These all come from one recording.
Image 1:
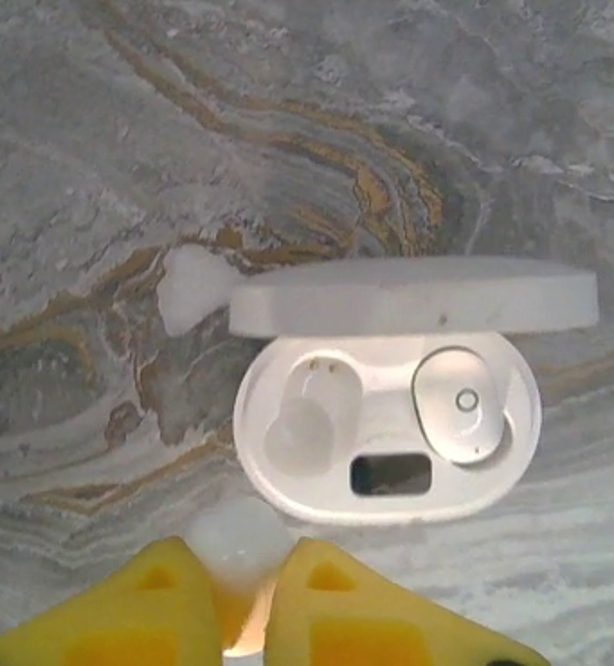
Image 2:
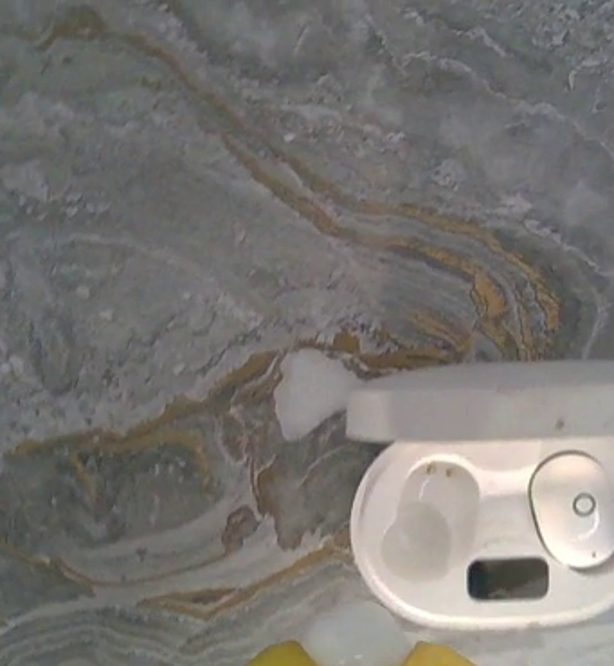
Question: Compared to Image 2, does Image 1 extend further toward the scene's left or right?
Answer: Right.

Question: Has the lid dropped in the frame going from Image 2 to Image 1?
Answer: No.

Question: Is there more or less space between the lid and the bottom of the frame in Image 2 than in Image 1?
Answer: Less.

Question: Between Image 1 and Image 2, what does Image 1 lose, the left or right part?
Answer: Left.

